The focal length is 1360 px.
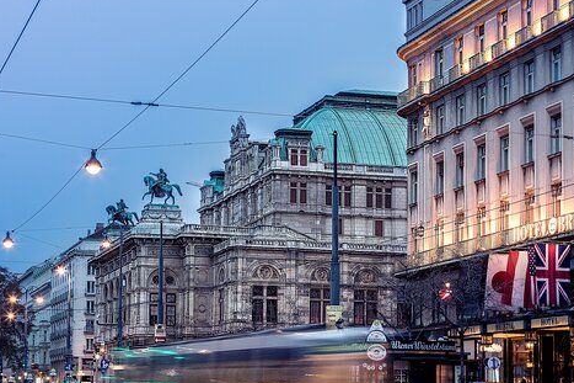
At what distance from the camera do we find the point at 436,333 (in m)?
76.4

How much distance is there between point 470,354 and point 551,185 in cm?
1462

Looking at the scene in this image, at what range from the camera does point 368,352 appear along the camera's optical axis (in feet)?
118

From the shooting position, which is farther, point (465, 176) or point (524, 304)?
point (465, 176)

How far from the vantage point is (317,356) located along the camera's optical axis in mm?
38114

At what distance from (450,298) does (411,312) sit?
12.4 meters

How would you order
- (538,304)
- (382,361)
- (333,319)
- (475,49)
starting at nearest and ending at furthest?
(382,361) < (333,319) < (538,304) < (475,49)

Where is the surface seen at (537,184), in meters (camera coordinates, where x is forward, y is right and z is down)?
(65.83, 12.12, -0.36)

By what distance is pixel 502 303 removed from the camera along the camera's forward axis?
62.6m

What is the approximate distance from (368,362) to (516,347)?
37427 millimetres

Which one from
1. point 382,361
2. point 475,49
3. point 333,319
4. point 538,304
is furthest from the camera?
point 475,49

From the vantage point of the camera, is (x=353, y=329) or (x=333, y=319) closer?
(x=353, y=329)

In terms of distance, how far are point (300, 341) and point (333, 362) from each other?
8.92ft

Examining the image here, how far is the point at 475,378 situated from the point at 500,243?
352 inches

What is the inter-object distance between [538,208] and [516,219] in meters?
2.43

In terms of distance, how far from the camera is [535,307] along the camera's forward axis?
213 ft

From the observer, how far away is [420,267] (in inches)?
3042

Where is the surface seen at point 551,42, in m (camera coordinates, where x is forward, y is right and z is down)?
(65.59, 12.75, -7.17)

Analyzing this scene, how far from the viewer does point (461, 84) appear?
7492cm

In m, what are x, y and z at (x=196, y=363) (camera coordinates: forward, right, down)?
(51.08, -3.40, 6.44)

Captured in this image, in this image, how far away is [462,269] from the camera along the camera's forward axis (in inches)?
2769

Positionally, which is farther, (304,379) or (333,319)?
(333,319)

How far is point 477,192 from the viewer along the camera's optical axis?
73.3 metres
